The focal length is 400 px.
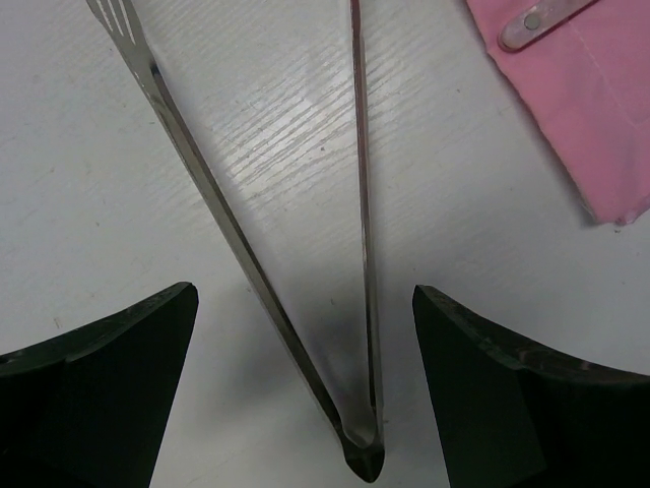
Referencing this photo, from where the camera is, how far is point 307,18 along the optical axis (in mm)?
176

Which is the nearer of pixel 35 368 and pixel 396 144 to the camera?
pixel 35 368

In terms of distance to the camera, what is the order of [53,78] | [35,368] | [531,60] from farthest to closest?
[53,78] → [531,60] → [35,368]

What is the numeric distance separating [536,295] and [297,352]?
0.379 feet

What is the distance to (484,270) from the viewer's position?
183 mm

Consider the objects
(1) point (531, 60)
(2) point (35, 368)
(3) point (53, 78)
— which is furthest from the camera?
(3) point (53, 78)

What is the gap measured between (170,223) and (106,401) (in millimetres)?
116

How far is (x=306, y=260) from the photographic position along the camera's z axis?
190mm

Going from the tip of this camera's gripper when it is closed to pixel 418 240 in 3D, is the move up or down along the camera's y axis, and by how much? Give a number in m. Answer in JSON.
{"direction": "up", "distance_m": 0.020}

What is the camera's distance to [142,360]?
0.354 feet

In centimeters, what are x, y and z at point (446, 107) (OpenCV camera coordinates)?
(5.7, -6.2, 17.5)

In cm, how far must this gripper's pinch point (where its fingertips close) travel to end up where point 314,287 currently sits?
4.2

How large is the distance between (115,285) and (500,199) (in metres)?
0.190

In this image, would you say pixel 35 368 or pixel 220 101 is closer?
pixel 35 368

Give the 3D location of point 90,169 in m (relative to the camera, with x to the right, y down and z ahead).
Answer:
(-0.111, -0.038, 0.194)

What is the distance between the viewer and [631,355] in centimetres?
18.2

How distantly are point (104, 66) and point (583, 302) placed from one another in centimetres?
24.9

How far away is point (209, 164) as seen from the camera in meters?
0.188

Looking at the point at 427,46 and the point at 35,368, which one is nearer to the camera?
the point at 35,368

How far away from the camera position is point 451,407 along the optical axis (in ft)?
0.352

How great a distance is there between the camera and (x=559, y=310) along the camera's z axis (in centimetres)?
18.2

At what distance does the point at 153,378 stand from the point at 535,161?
17.3 centimetres

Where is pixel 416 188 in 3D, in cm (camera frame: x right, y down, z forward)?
(4.5, -2.7, 18.1)

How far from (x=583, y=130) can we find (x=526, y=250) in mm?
56

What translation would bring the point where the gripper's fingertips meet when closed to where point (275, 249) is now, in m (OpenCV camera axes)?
(-0.014, -0.016, 0.041)

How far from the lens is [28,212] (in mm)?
200

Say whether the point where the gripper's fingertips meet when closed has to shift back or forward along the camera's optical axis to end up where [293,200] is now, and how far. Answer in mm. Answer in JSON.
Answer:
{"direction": "forward", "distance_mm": 38}
